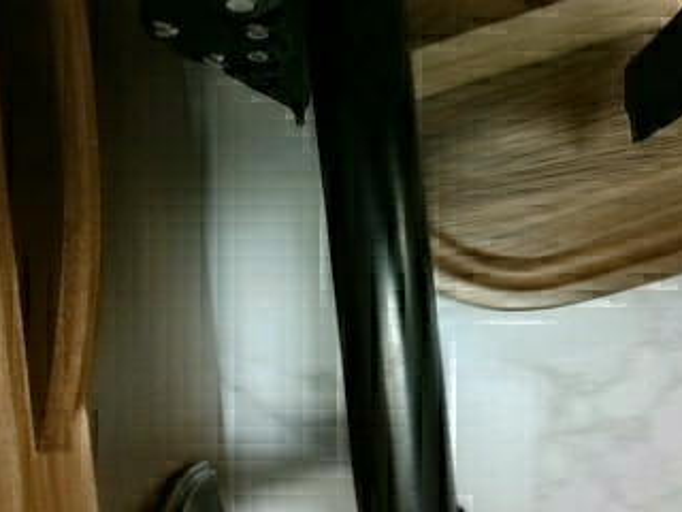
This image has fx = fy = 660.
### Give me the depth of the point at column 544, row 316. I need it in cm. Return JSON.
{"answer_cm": 21.5}

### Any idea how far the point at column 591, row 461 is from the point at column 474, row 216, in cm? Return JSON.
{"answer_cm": 9.0}

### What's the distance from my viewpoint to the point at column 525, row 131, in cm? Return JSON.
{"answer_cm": 20.0}

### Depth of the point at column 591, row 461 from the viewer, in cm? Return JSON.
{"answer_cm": 21.5}

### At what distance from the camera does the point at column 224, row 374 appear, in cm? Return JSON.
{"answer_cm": 21.8}

